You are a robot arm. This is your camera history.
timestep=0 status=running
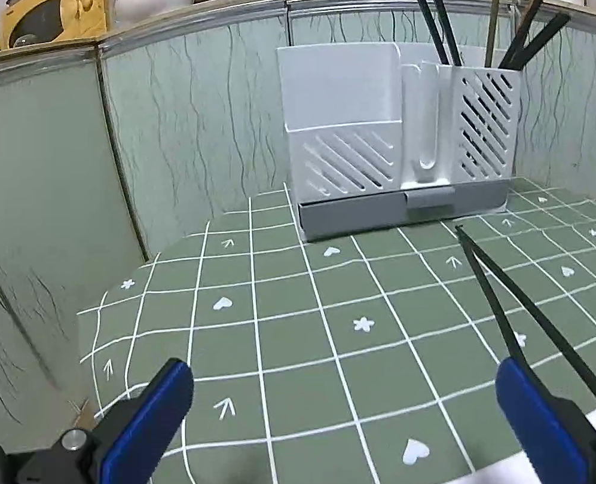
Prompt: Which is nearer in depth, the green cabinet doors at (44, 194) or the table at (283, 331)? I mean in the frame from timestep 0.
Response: Pretty sure it's the table.

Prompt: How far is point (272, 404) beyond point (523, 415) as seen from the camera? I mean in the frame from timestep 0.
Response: Roughly 4.7 inches farther from the camera.

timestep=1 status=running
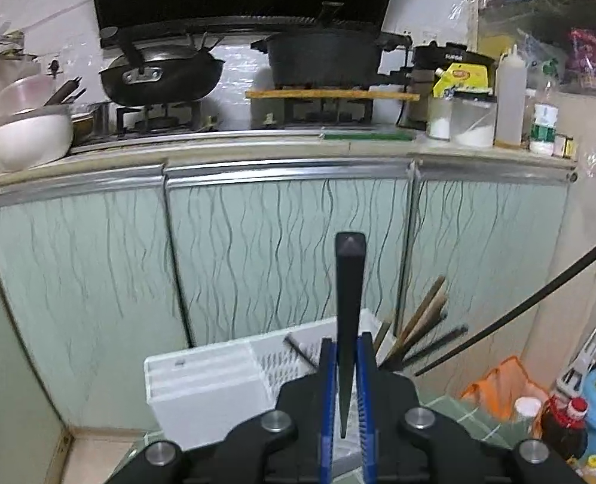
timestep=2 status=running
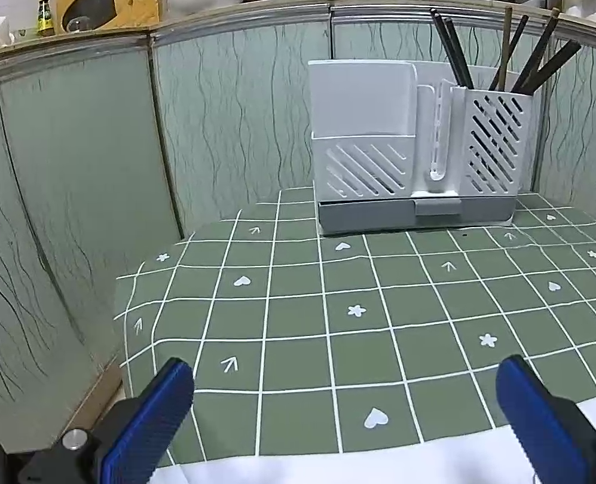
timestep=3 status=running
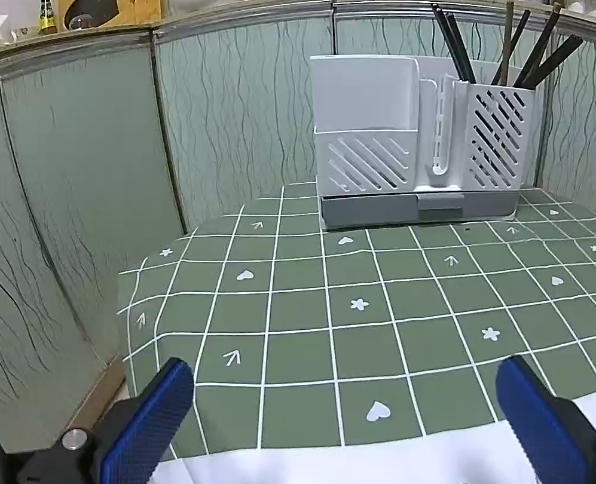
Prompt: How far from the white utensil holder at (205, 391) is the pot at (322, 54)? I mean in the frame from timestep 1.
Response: Straight line: 29.4 inches.

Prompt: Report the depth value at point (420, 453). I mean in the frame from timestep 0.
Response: Depth: 6.2 inches.

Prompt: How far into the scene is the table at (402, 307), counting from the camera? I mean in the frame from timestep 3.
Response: 11.1 inches from the camera.

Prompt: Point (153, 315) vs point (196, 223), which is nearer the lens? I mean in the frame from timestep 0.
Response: Point (153, 315) is closer.

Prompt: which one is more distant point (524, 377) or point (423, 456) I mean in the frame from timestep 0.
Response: Point (423, 456) sits farther back.

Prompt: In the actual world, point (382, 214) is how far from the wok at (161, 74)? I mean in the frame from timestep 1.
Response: That's roughly 21.9 inches.

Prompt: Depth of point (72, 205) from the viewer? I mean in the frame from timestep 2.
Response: I'd say 24.9 inches.

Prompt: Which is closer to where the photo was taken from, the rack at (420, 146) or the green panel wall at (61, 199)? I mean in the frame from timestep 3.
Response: It looks like the rack is nearer.

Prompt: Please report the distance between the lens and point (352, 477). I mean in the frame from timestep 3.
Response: Point (352, 477) sits about 6.6 inches away.

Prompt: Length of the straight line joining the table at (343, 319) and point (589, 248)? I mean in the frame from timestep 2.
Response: Straight line: 12.4 inches.

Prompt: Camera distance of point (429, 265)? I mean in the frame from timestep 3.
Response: Looks like 12.9 inches.

